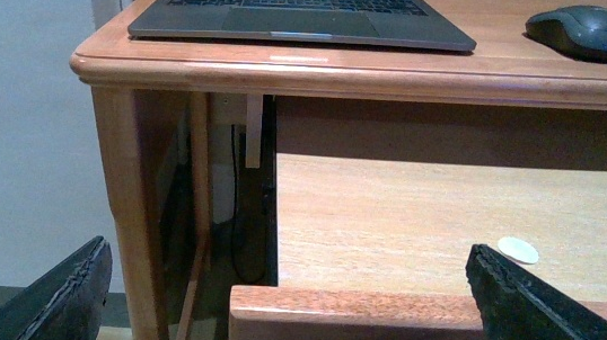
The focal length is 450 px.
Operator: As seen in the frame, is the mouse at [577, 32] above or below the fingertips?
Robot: above
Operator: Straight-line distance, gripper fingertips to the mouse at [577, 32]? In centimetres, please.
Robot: 40.9
